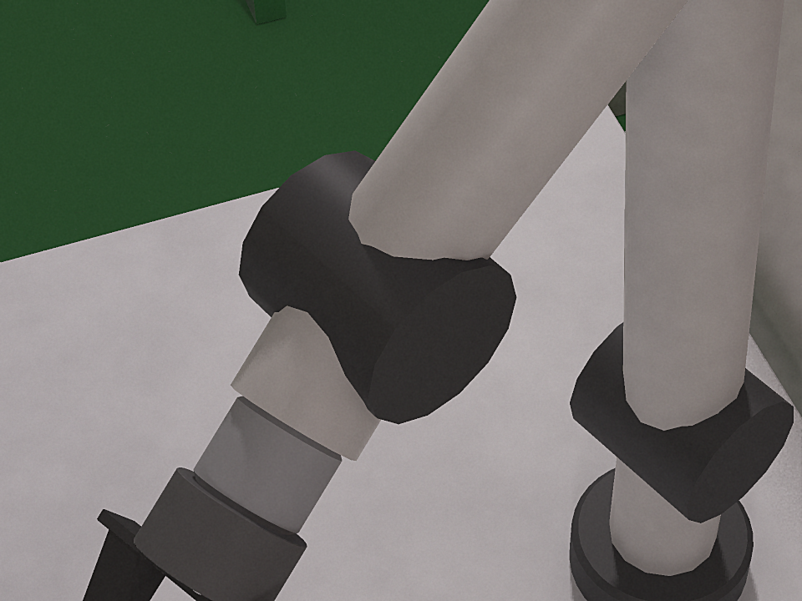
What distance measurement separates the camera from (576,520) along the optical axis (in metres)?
1.095

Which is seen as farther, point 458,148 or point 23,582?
point 23,582

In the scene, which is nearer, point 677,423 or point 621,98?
point 677,423

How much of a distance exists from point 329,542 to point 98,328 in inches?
9.47

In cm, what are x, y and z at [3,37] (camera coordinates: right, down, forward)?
(-59.7, -39.5, 272.0)

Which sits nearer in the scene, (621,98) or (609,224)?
(609,224)

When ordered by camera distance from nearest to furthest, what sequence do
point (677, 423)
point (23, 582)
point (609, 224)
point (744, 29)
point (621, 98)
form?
point (744, 29), point (677, 423), point (23, 582), point (609, 224), point (621, 98)

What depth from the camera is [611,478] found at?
1.112m

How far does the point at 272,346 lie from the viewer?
0.770m

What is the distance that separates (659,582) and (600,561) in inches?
1.45

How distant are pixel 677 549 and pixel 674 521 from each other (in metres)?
0.030

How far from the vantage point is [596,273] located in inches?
49.85

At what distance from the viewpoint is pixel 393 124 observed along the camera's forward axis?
8.464 ft

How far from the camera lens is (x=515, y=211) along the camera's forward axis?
0.744 m

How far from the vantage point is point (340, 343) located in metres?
0.753

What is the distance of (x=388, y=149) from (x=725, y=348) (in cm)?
23.8

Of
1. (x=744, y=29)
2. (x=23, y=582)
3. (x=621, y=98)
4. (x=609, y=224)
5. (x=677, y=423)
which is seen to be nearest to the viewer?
(x=744, y=29)

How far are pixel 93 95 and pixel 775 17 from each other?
2.002m

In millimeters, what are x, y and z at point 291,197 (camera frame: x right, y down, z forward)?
(-47, -44, 775)

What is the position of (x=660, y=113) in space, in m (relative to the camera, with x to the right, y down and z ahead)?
(0.110, -0.080, 0.768)

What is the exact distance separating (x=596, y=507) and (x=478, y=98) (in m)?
0.445

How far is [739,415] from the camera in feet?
3.099

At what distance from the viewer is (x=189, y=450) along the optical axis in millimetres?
1177
